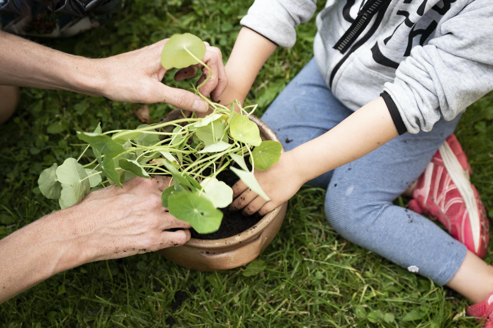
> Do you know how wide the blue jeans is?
~25.5 centimeters
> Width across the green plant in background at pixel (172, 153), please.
~28.8 centimeters
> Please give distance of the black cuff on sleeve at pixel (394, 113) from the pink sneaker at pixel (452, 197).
~29.0 centimeters
